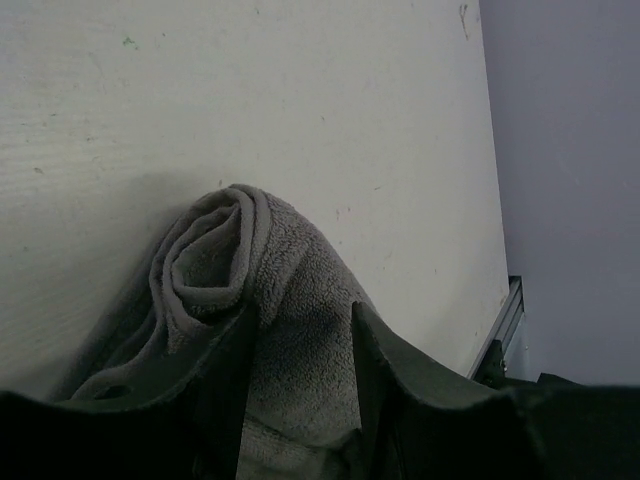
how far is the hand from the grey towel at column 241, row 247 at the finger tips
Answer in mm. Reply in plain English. Distance is 33 mm.
